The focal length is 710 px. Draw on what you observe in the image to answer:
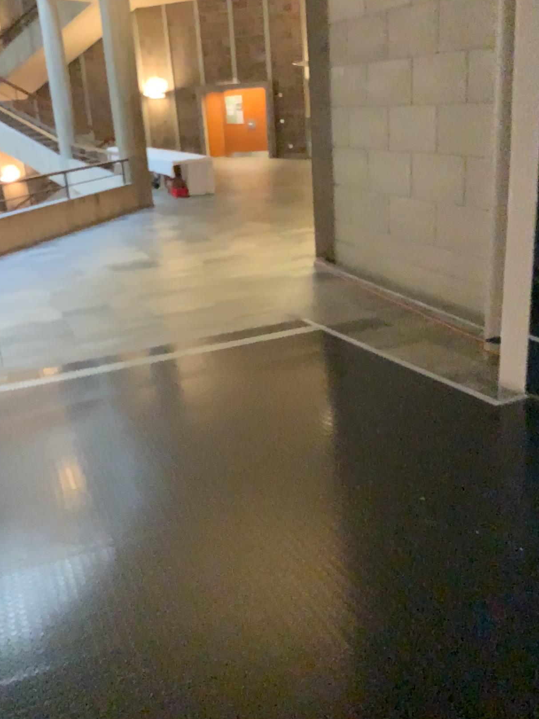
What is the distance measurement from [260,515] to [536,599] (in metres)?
1.11

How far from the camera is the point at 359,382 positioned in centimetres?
436

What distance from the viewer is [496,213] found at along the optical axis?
4.49 meters

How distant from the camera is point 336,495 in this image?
305cm

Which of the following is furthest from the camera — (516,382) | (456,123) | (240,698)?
(456,123)

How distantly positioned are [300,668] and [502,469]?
4.81 feet

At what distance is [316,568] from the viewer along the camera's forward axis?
2.55 metres

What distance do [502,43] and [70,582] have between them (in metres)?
3.45

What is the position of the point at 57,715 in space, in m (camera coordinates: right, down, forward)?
(-0.58, 0.98, 1.98)

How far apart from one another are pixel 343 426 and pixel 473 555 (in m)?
1.31

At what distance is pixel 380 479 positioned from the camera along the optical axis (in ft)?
10.4

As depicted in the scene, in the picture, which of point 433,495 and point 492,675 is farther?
point 433,495

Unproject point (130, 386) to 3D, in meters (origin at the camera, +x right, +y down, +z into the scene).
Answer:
(-0.90, 0.17, 4.65)

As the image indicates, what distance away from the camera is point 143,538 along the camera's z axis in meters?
2.84

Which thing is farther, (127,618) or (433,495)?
(433,495)

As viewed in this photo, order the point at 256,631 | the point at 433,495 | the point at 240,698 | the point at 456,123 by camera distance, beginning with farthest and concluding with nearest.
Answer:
the point at 456,123 > the point at 433,495 > the point at 256,631 > the point at 240,698

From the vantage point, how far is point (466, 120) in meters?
4.49

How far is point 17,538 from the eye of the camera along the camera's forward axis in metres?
2.94

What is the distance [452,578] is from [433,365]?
2.29 meters

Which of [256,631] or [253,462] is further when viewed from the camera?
[253,462]

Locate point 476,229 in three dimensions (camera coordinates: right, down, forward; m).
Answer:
(1.35, -0.85, 4.65)

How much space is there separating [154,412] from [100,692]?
2200 millimetres

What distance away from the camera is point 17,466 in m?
3.66
